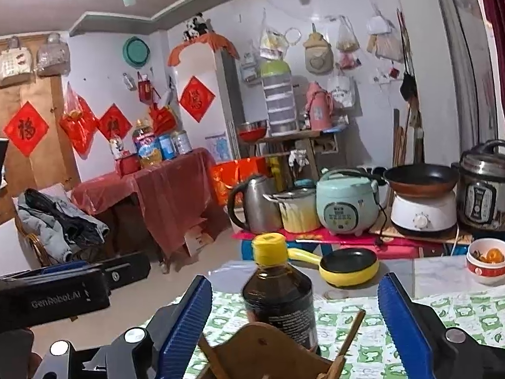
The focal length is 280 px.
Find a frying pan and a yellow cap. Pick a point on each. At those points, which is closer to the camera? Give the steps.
Frying pan: at (346, 267), depth ~ 66.4 cm
Yellow cap: at (270, 246), depth ~ 26.4 cm
Comparison: 26.4 < 66.4
Closer to the camera: yellow cap
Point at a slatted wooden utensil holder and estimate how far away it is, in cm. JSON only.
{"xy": [273, 372], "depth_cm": 25.0}
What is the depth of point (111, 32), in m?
2.01
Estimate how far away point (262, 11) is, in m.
2.17
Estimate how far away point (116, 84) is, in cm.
221.1
